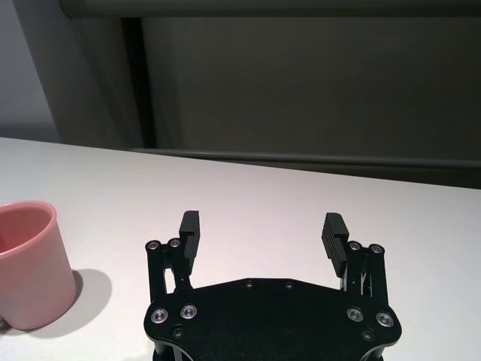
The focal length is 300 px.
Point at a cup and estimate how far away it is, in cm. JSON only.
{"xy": [37, 283], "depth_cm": 21.3}
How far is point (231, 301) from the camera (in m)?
0.109
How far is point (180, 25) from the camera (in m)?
0.798
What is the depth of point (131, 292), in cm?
26.4
